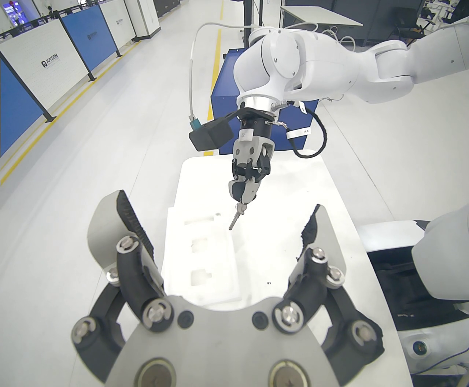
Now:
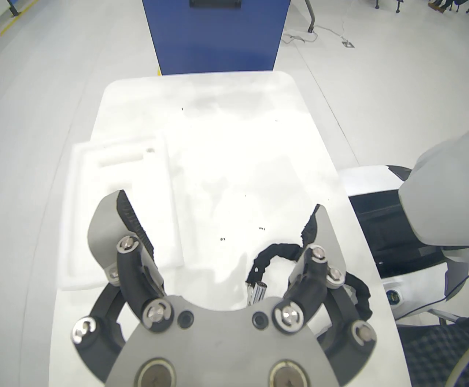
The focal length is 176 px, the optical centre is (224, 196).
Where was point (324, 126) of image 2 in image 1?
[354, 177]
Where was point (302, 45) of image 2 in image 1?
[329, 104]
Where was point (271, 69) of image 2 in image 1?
[302, 147]
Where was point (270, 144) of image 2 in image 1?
[303, 210]
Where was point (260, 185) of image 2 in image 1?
[296, 243]
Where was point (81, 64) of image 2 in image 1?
[147, 126]
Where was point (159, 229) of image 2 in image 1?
[227, 273]
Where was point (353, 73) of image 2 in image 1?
[381, 126]
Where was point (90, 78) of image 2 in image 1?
[153, 137]
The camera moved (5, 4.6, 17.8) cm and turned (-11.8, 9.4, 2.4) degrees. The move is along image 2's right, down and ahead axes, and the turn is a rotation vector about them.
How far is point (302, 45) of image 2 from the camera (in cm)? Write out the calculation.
Match in image 1: (329, 104)
Lens distortion: too large to triangulate
Depth by eye: about 181.7 cm
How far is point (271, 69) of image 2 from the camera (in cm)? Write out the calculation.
Match in image 1: (302, 147)
Lens distortion: too large to triangulate
Depth by eye: about 61.2 cm
